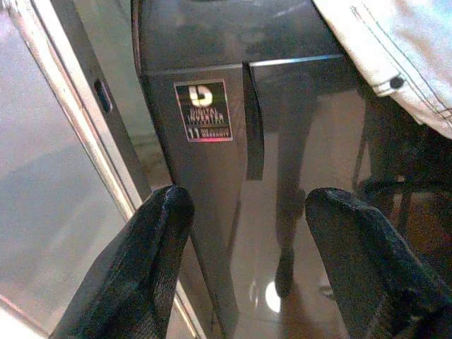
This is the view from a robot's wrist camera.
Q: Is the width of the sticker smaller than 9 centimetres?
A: yes
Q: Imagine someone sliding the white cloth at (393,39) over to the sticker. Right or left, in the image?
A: left
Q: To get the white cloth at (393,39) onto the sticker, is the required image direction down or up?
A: down
